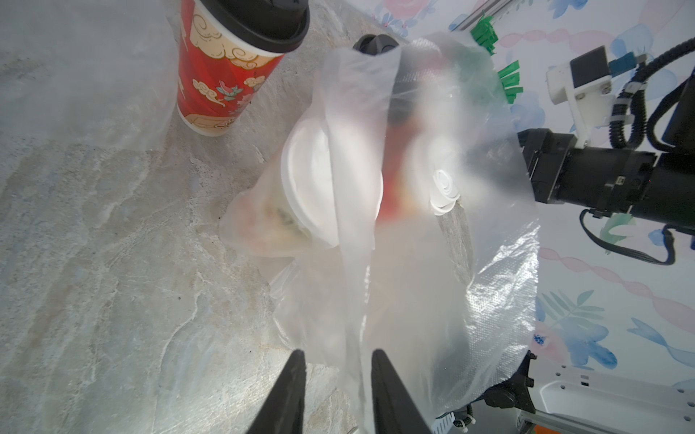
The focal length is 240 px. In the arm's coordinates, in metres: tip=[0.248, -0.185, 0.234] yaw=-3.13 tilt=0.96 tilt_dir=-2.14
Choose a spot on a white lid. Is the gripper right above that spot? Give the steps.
White lid: pixel (305, 163)
Going straight down, the gripper lands at: (215, 319)
Error right in the picture: about 0.003 m
Error up in the picture: about 0.099 m
Picture right, in the arm's axes = (cos(yaw), sin(yaw)) = (cos(-3.13), sin(-3.13)) = (-1.000, -0.012)
Picture up, in the arm's axes = (-sin(yaw), cos(yaw)) = (0.012, -1.000)
Move = error right * picture right + error up * picture up = 0.003 * (-1.000, -0.012) + 0.099 * (0.012, -1.000) = (-0.002, -0.099) m
Target = tip + move = (0.248, -0.185) + (-0.002, -0.099) = (0.246, -0.284) m
Distance to move = sqrt((-0.002)^2 + (-0.099)^2) = 0.099 m
Lined up (within 0.02 m)? 0.099 >= 0.02, so no
